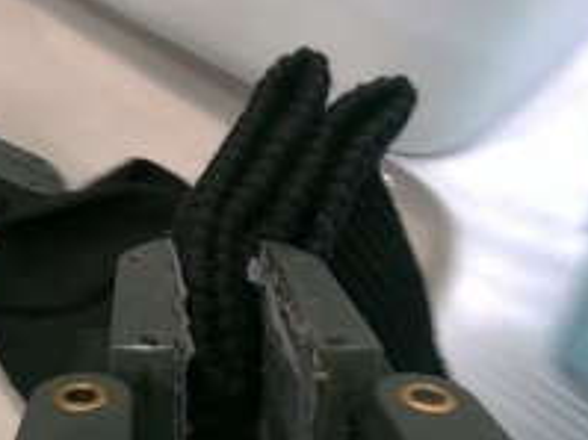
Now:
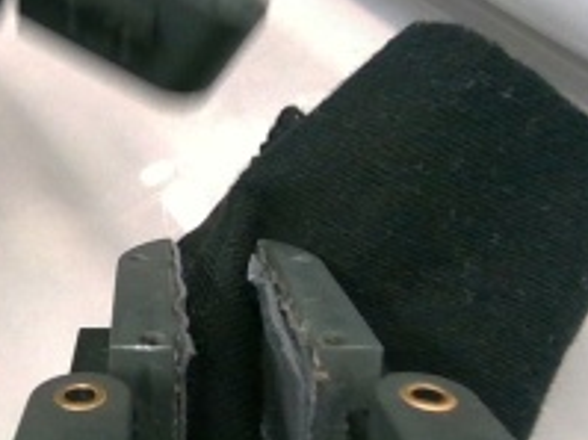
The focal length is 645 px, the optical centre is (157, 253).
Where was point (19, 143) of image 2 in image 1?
out of view
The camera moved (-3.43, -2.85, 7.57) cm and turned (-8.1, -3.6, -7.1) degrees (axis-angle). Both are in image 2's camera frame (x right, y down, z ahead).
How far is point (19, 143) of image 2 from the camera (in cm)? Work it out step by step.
In image 1: out of view, so can't triangulate
Estimated depth: about 18.8 cm
